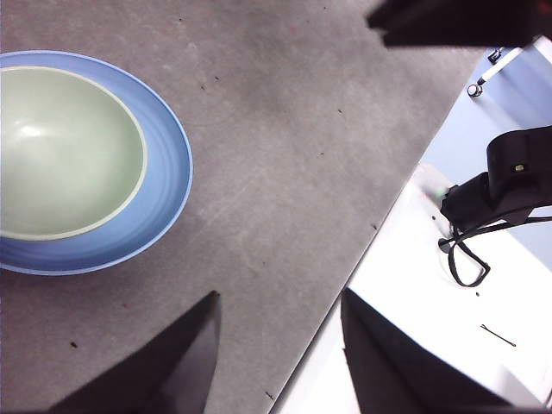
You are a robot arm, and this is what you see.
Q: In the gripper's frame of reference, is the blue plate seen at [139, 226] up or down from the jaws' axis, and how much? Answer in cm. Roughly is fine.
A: Move 5 centimeters down.
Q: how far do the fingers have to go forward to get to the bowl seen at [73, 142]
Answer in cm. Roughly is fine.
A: Roughly 22 centimeters ahead of the tips.
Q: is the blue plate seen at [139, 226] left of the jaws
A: yes
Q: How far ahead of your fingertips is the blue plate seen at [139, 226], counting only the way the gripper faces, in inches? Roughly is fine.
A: Roughly 7 inches.
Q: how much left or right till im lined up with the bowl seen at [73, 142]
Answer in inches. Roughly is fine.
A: Estimate: 7 inches to the left.
